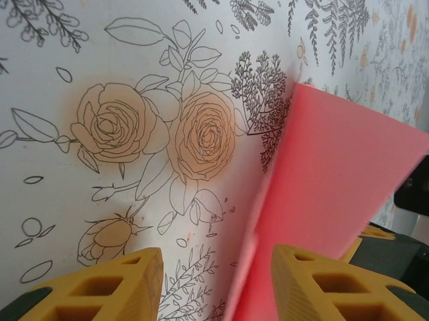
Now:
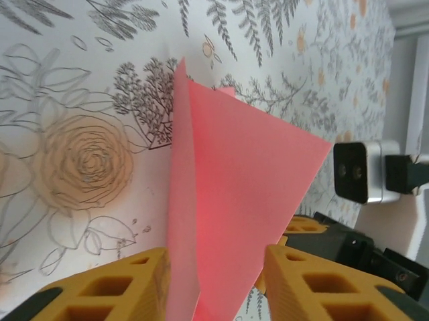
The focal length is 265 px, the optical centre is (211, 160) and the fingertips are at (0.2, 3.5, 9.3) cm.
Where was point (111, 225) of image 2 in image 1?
[210, 199]
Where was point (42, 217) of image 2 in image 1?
[167, 179]
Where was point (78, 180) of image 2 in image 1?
[196, 152]
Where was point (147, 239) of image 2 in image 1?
[231, 219]
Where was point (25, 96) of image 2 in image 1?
[177, 67]
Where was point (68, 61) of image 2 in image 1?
[209, 42]
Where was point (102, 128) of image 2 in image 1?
[220, 107]
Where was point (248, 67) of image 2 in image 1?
[324, 74]
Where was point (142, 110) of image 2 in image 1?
[249, 97]
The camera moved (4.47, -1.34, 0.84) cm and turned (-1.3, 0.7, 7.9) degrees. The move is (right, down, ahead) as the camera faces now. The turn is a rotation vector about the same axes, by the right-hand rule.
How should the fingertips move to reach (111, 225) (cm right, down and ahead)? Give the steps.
Match in image 1: (210, 199)
Lens distortion: small
With the camera's turn undone = (210, 199) rotated by (1.3, -0.7, -7.9) degrees = (212, 193)
Shift in x = 212 − 111 = 101 px
Pixels from centre = 212 − 211 = 1 px
Depth = (focal length × move right − pixels from centre × move ahead) / shift = (265 × 4.47 − 1 × 0.84) / 101 = (1184.55 − 0.84) / 101 = 1183.71 / 101 = 11.7 cm
Right of the camera = (x − centre x) × depth / focal length = (111 − 211) × 11.7 / 265 = -4.4 cm
Down from the camera = (y − centre y) × depth / focal length = (225 − 160) × 11.7 / 265 = 2.9 cm
Offset = (right, down, depth) − fingertips = (-4.4, 2.9, 11.7) − (0.2, 3.5, 9.3) = (-4.6, -0.6, 2.4) cm
If I closed now, would that point be between the fingertips? no
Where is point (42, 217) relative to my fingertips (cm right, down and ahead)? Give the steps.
Match in image 1: (167, 179)
Lens distortion: small
With the camera's turn undone = (167, 179) rotated by (1.3, -0.7, -7.9) degrees = (166, 179)
Shift in x = 166 − 42 = 124 px
Pixels from centre = 166 − 211 = -45 px
Depth = (focal length × move right − pixels from centre × move ahead) / shift = (265 × 4.47 − (-45) × 0.84) / 124 = (1184.55 − (-37.8)) / 124 = 1222.35 / 124 = 9.9 cm
Right of the camera ≈ -6.4 cm
Down from the camera ≈ 2.2 cm
Offset = (right, down, depth) − fingertips = (-6.4, 2.2, 9.9) − (0.2, 3.5, 9.3) = (-6.6, -1.3, 0.6) cm
If I closed now, would that point be between the fingertips? no
